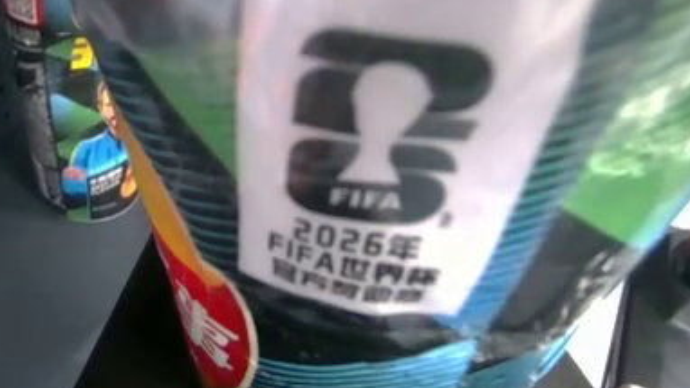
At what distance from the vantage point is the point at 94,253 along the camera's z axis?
349 millimetres

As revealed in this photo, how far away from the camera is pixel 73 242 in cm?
35.0

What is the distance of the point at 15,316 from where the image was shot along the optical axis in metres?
0.30

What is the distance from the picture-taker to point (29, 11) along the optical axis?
0.23 m

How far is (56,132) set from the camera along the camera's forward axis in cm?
28.1

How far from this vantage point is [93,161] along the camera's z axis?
302mm

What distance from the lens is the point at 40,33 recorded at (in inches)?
9.45

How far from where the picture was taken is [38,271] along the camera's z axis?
12.90 inches
